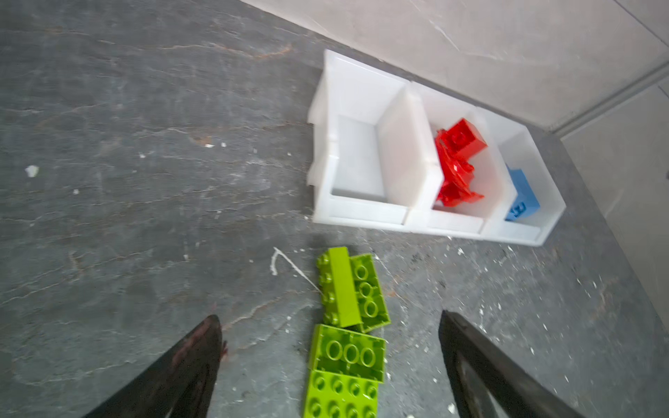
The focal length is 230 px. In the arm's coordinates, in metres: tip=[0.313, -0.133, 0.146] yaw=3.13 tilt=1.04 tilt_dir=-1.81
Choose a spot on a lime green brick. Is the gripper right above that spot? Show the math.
Lime green brick: at (340, 302)
Where the gripper would land: (276, 342)
Gap right in the picture ≈ 0.048 m
Gap up in the picture ≈ 0.028 m
Picture right, in the arm's axes = (cos(yaw), sin(yaw)) = (cos(3.13), sin(3.13)) = (-1.000, 0.012)
Picture up, in the arm's axes = (-sin(yaw), cos(yaw)) = (-0.012, -1.000)
Move = gap right · picture right + gap up · picture up = 0.048 · (-1.000, 0.012) + 0.028 · (-0.012, -1.000) = (-0.048, -0.027) m
Target = tip + move = (0.313, -0.133) + (-0.048, -0.027) = (0.265, -0.160) m
Length of the move = √((-0.048)² + (-0.027)²) = 0.055 m
Lined up (within 0.02 m)? 0.055 ≥ 0.02, so no
